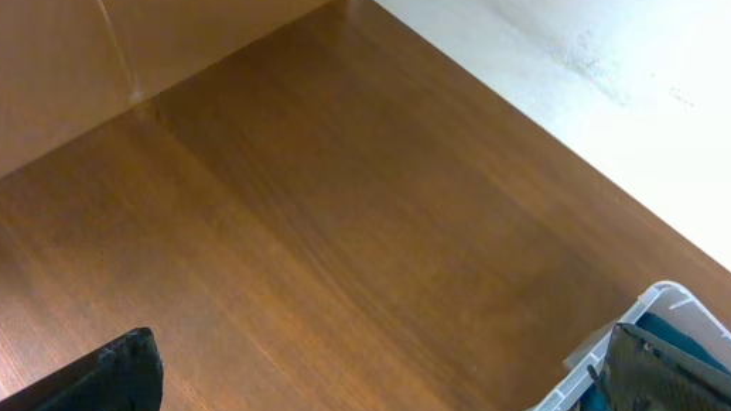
* **the spot at (724, 355) distance from lens (inches):** 17.0
* **estimated depth of the spot at (228, 288) (inches):** 20.7
* **the spot at (471, 322) distance from lens (inches):** 21.4
* **the spot at (721, 192) distance from the spot at (149, 326) (inches):** 28.0
* **camera depth of the spot at (149, 326) (inches):** 19.5
* **estimated depth of the spot at (721, 192) (inches):** 22.5
* **depth at the spot at (446, 102) (inches):** 27.8
